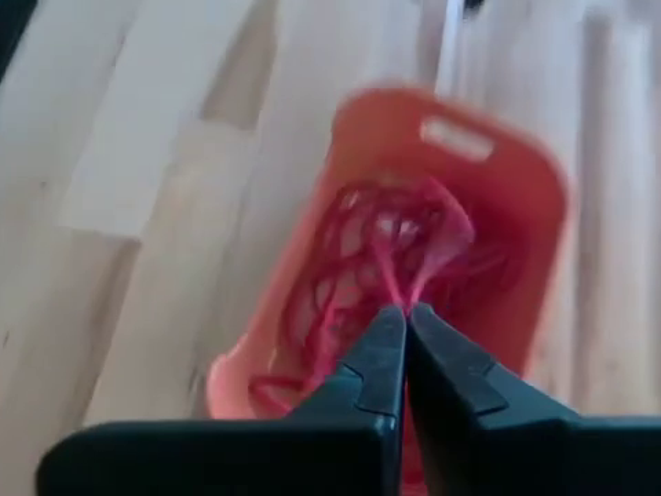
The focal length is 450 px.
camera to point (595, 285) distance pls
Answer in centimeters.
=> roughly 22.5 centimeters
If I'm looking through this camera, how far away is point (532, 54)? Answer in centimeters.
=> roughly 26.4 centimeters
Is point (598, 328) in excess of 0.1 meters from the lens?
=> yes
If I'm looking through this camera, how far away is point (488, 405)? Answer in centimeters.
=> roughly 5.9 centimeters
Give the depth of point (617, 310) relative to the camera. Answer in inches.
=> roughly 8.7 inches
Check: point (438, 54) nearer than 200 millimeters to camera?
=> no
